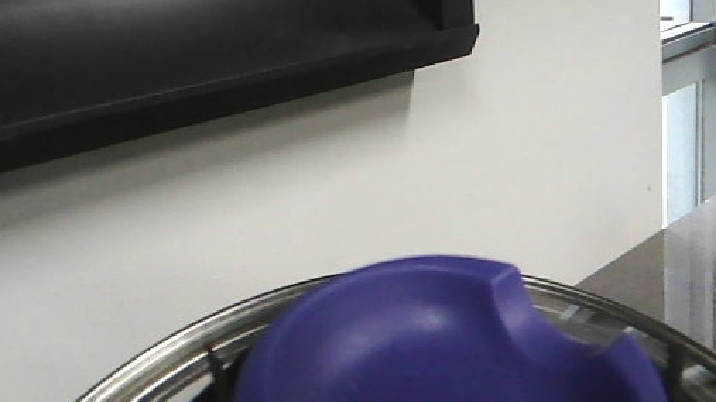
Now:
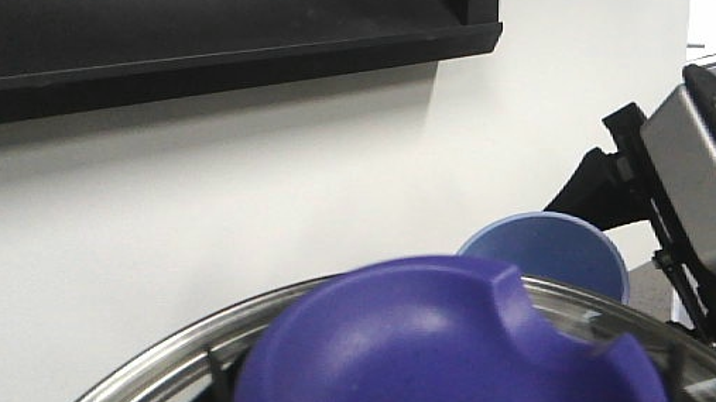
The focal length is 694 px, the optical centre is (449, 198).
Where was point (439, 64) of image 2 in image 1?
[416, 72]
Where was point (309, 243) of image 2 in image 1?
[298, 266]
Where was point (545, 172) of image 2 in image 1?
[530, 168]
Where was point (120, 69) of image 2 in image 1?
[86, 115]
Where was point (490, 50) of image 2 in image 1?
[468, 52]
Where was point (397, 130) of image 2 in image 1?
[378, 141]
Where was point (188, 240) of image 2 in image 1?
[172, 278]
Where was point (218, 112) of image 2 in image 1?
[191, 142]
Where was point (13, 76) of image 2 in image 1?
out of view
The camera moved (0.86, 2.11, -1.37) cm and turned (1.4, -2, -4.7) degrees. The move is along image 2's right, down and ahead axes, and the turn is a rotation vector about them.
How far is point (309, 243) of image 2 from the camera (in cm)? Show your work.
In image 1: (298, 266)
Lens distortion: small
Corrected for the turn = (298, 266) rotated by (-1.4, 2, 4.7) degrees = (317, 271)
Shift in y = 271 - 243 = 28 px
Pixels from centre = 271 - 198 = 73 px
Depth = (focal length * move down - pixels from centre * move ahead) / shift = (694 * 2.11 - 73 * (-1.37)) / 28 = (1464.34 - (-100.01)) / 28 = 1564.35 / 28 = 55.9 cm
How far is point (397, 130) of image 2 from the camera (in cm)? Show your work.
In image 1: (378, 141)
Lens distortion: small
Corrected for the turn = (378, 141) rotated by (-1.4, 2, 4.7) degrees = (407, 154)
Shift in y = 154 - 130 = 24 px
Pixels from centre = 154 - 198 = -44 px
Depth = (focal length * move down - pixels from centre * move ahead) / shift = (694 * 2.11 - (-44) * (-1.37)) / 24 = (1464.34 - 60.28) / 24 = 1404.06 / 24 = 58.5 cm
